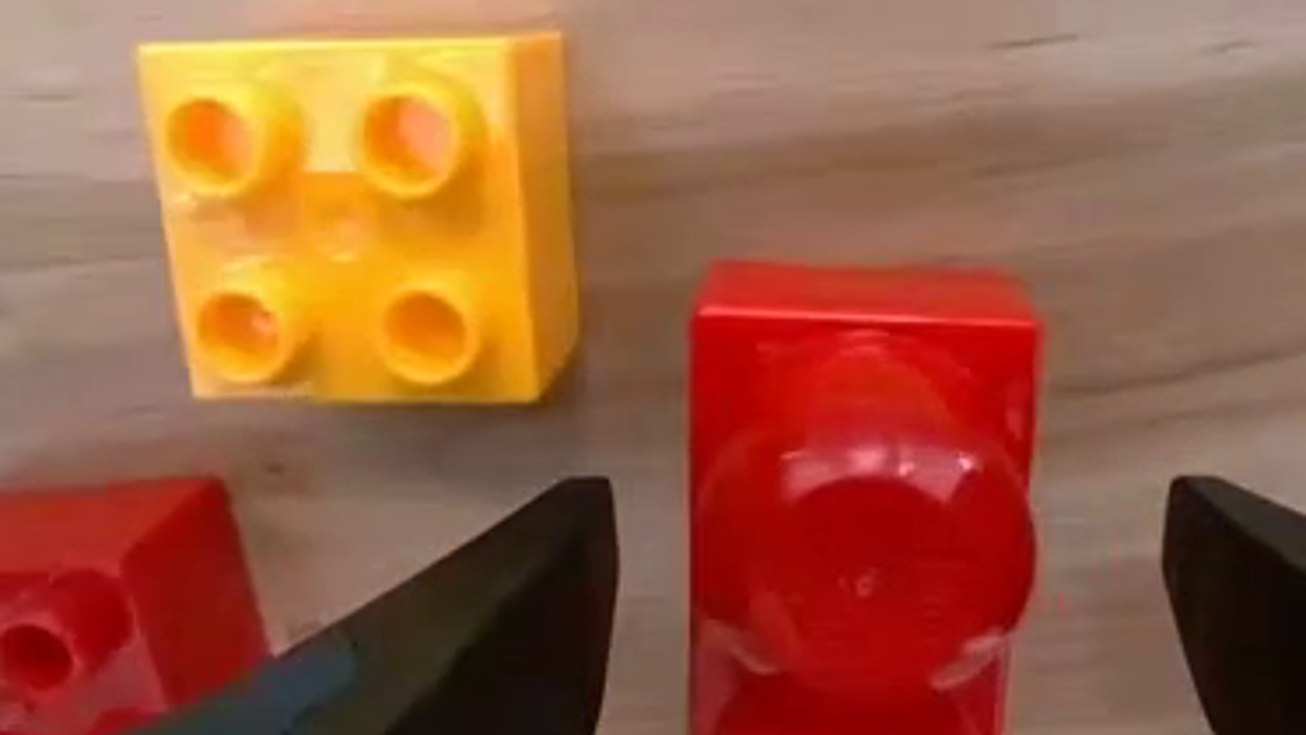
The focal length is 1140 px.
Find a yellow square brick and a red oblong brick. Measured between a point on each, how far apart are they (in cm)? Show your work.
Yellow square brick: at (358, 215), depth ~ 9.5 cm
Red oblong brick: at (859, 586), depth ~ 8.4 cm
Offset across the image ~ 5.0 cm
Depth offset = 9.5 - 8.4 = 1.1 cm
Total distance = sqrt(offset across the image**2 + depth offset**2) = sqrt(5.0**2 + 1.1**2) = 5.1 cm
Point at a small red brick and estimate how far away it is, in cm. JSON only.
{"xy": [26, 614], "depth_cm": 10.7}
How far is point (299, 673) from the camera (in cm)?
6.7
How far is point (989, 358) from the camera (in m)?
0.097
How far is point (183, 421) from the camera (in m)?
0.128
